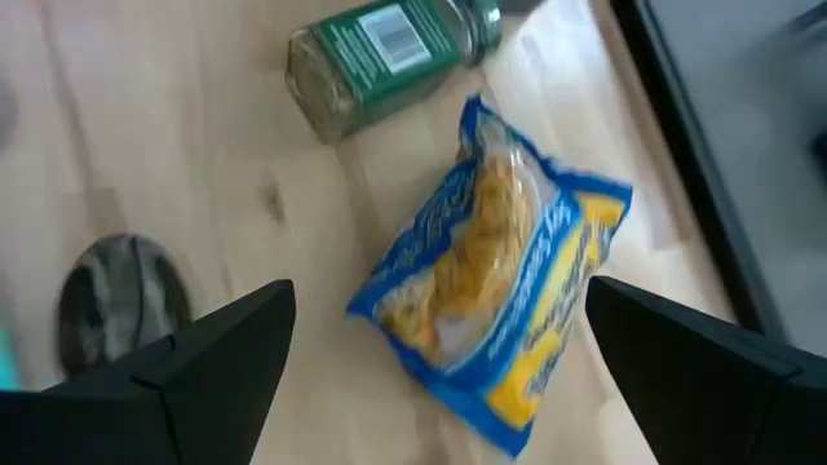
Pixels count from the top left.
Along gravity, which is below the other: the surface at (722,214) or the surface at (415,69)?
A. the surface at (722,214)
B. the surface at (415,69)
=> A
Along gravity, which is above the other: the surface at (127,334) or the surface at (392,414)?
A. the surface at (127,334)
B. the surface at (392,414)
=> A
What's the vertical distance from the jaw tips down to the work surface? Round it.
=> 4 inches
